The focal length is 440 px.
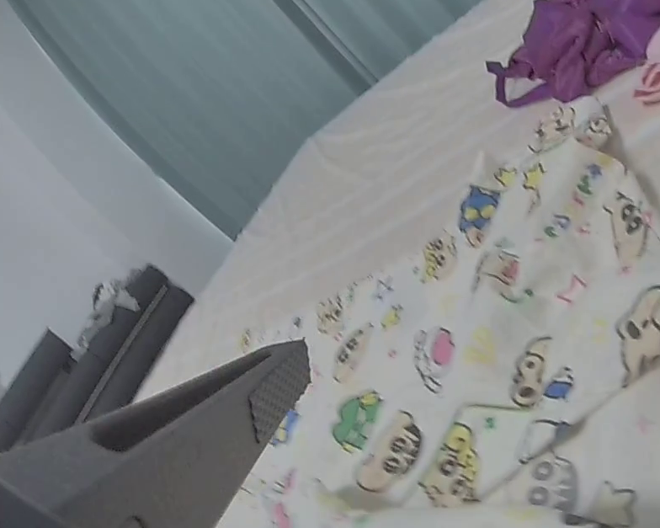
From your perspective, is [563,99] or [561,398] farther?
[563,99]

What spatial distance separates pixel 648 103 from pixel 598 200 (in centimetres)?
11.3

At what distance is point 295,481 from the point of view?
1.137 feet

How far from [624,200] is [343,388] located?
26.8 centimetres

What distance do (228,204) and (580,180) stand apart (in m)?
2.521

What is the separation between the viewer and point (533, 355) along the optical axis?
23.4 centimetres

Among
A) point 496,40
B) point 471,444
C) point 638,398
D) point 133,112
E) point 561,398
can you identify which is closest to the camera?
point 638,398

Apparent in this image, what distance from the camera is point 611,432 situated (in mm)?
164

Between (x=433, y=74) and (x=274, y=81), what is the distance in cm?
120.9

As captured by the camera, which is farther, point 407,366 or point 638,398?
point 407,366

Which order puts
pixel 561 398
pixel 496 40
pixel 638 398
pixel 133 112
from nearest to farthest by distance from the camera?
1. pixel 638 398
2. pixel 561 398
3. pixel 496 40
4. pixel 133 112

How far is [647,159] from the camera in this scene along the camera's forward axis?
0.227m

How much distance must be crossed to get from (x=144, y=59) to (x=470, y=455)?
2372 millimetres

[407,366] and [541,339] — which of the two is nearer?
[541,339]

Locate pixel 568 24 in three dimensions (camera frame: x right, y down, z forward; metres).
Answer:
(0.206, -0.211, 0.309)

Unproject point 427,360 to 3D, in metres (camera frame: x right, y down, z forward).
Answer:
(0.065, 0.070, 0.315)

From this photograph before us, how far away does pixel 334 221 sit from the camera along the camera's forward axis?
71.6cm

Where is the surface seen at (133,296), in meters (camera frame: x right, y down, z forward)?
(-1.087, 0.214, 2.542)

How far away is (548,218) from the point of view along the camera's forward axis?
244 millimetres

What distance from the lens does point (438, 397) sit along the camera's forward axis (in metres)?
0.282

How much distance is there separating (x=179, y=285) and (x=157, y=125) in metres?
0.910

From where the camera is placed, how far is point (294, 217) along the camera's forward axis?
38.08 inches

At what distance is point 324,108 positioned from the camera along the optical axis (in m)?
1.899
